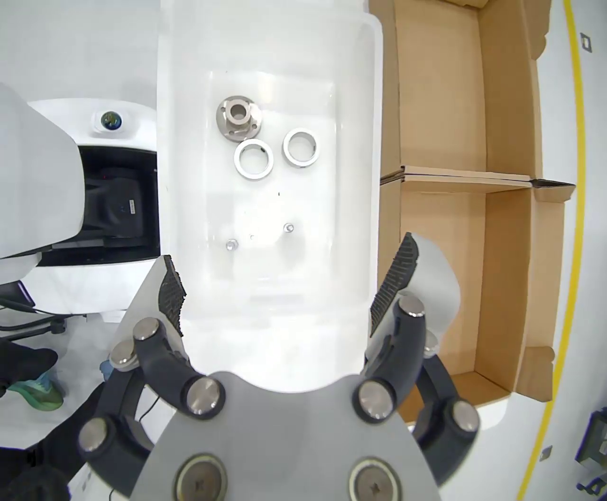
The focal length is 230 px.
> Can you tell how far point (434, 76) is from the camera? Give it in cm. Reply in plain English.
The camera is separated from point (434, 76) by 32.0 centimetres.
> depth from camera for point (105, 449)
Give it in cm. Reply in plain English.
The distance from the camera to point (105, 449) is 5.5 centimetres.
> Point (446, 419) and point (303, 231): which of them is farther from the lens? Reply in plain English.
Between point (446, 419) and point (303, 231), the more distant from the lens is point (303, 231).
